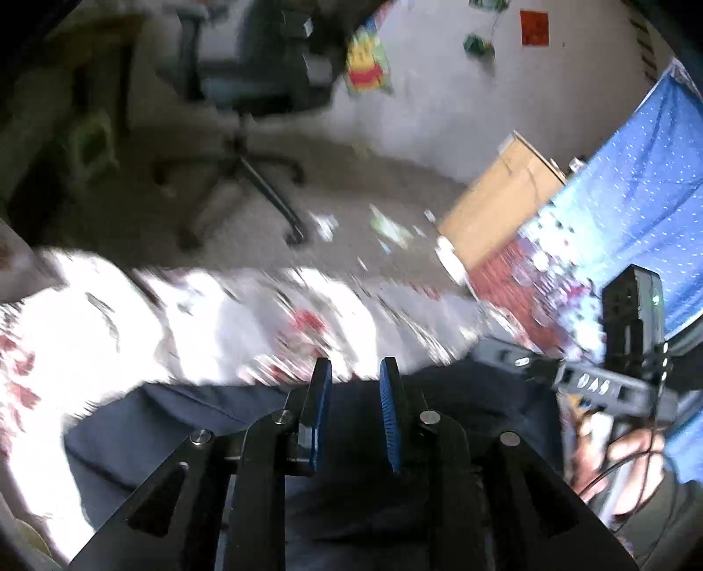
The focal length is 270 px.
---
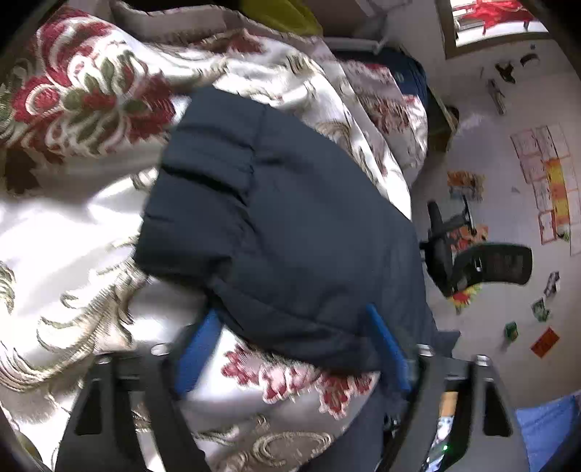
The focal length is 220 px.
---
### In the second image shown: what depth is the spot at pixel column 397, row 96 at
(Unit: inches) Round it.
15 inches, roughly.

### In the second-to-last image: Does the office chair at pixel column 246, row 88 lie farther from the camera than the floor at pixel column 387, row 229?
no

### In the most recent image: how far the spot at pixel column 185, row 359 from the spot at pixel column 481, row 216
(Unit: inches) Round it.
Straight line: 80 inches.

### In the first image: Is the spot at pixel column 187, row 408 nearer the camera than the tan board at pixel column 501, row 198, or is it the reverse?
The spot at pixel column 187, row 408 sits closer.

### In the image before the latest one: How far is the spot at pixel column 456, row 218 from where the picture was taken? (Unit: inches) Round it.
53 inches.

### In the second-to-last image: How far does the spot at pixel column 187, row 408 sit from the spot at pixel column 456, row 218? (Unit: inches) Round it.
About 58 inches apart.

